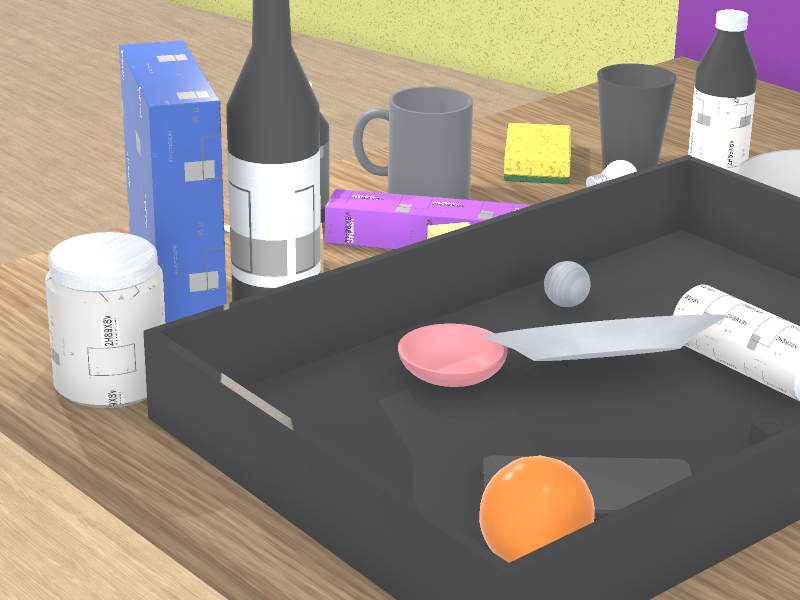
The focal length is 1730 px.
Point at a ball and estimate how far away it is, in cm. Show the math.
Position in the image: (567, 284)
Edge pixels: (544, 284), (589, 284)
Size in pixels = 589 - 544 = 45 px
True size ≈ 3.8 cm
Depth = focal length · true size / size in pixels = 1730 · 3.8 / 45 = 146.1 cm
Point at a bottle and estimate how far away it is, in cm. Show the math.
Position in the image: (724, 95)
Edge pixels: (695, 86), (754, 92)
Size in pixels = √((754 - 695)² + (92 - 86)²) = 59 px
True size ≈ 5.7 cm
Depth = focal length · true size / size in pixels = 1730 · 5.7 / 59 = 167.1 cm
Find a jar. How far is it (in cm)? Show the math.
Position in the image: (102, 316)
Edge pixels: (100, 232), (112, 407)
Size in pixels = √((112 - 100)² + (407 - 232)²) = 175 px
True size ≈ 13.6 cm
Depth = focal length · true size / size in pixels = 1730 · 13.6 / 175 = 134.4 cm
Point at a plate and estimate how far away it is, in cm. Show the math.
Position in the image: (606, 337)
Edge pixels: (507, 346), (702, 330)
Size in pixels = √((702 - 507)² + (346 - 330)²) = 196 px
True size ≈ 14.8 cm
Depth = focal length · true size / size in pixels = 1730 · 14.8 / 196 = 130.6 cm
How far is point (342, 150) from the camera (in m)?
4.149
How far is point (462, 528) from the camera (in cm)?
118.6
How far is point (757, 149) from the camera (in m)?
1.863
